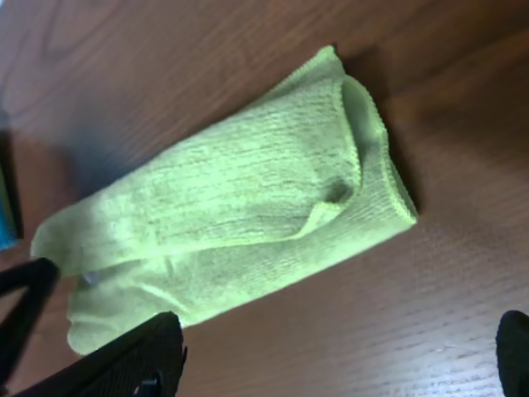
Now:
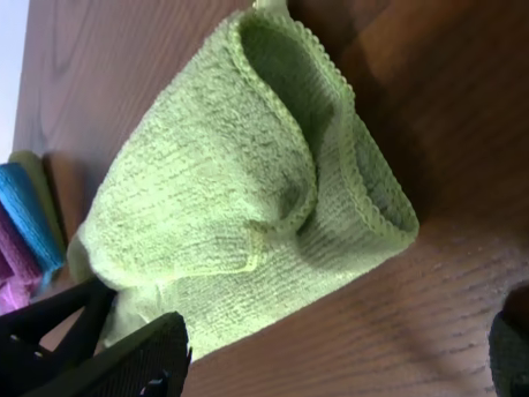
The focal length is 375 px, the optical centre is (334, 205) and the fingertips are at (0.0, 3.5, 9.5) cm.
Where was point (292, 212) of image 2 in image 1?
[341, 199]
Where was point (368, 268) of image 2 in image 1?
[388, 237]
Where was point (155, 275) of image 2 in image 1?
[175, 246]
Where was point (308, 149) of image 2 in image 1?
[359, 162]
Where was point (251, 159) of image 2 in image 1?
[320, 162]
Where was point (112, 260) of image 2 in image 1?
[133, 230]
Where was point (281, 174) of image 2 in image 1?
[336, 175]
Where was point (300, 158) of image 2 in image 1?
[351, 167]
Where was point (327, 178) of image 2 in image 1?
[371, 181]
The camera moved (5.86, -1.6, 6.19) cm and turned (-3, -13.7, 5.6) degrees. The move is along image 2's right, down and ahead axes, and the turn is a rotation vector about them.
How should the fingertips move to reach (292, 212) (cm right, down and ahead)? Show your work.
Match in image 1: (341, 199)
Lens distortion: small
With the camera's turn undone = (341, 199) rotated by (3, 13.7, -5.6) degrees = (431, 174)
Disparity in x = 431 - 292 = 139 px
Pixels from centre = 431 - 334 = 97 px
Depth = (focal length * move right - pixels from centre * move ahead) / disparity = (375 * 5.86 - 97 * 6.19) / 139 = (2197.5 - 600.43) / 139 = 1597.07 / 139 = 11.5 cm
Right of the camera = (x - centre x) * depth / focal length = (292 - 334) * 11.5 / 375 = -1.3 cm
Down from the camera = (y - centre y) * depth / focal length = (212 - 205) * 11.5 / 375 = 0.2 cm
From the fingertips = (right, down, depth) - fingertips = (-1.3, 0.2, 11.5) - (0.0, 3.5, 9.5) = (-1.3, -3.3, 2.0) cm
Between the fingers? no
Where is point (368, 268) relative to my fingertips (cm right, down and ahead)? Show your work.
Match in image 1: (388, 237)
Lens distortion: small
With the camera's turn undone = (388, 237) rotated by (3, 13.7, -5.6) degrees = (486, 208)
Disparity in x = 486 - 368 = 118 px
Pixels from centre = 486 - 334 = 152 px
Depth = (focal length * move right - pixels from centre * move ahead) / disparity = (375 * 5.86 - 152 * 6.19) / 118 = (2197.5 - 940.88) / 118 = 1256.62 / 118 = 10.6 cm
Right of the camera = (x - centre x) * depth / focal length = (368 - 334) * 10.6 / 375 = 1.0 cm
Down from the camera = (y - centre y) * depth / focal length = (268 - 205) * 10.6 / 375 = 1.8 cm
From the fingertips = (right, down, depth) - fingertips = (1.0, 1.8, 10.6) - (0.0, 3.5, 9.5) = (1.0, -1.7, 1.1) cm
Between the fingers? no
